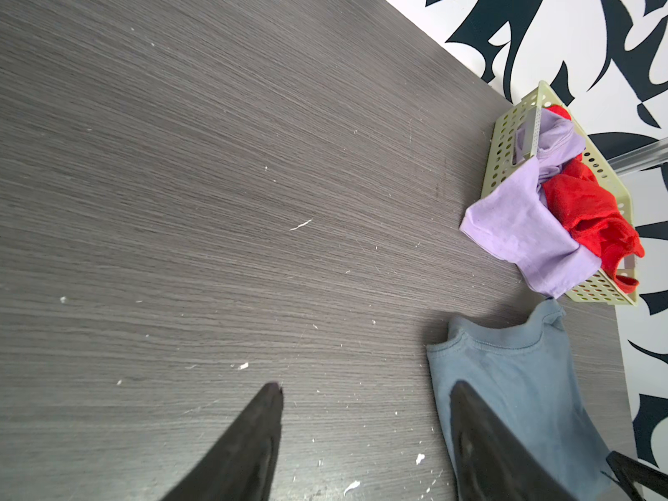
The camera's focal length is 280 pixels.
Input: Which sits in front relative to the camera, the spot at pixel (392, 420) or the lilac t-shirt?
Output: spot at pixel (392, 420)
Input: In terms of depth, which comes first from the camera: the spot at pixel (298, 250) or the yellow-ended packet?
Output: No yellow-ended packet in view
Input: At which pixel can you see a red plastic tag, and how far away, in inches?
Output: Red plastic tag not found
Input: Looking at this photo, would you say the spot at pixel (39, 196) is nearer to the camera than the blue-grey shirt? Return a boolean.
Output: True
